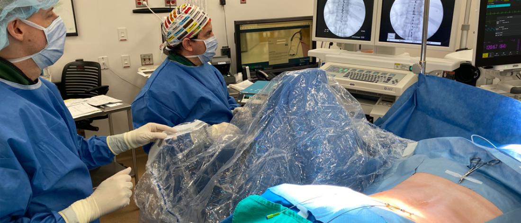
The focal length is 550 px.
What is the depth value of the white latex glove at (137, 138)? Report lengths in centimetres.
184 cm.
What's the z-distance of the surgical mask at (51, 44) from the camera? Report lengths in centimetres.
158 cm.
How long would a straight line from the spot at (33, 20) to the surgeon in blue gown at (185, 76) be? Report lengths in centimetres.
69 cm.
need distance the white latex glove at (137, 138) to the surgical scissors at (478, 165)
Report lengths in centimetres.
107 cm.
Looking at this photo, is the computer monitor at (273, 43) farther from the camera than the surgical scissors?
Yes.
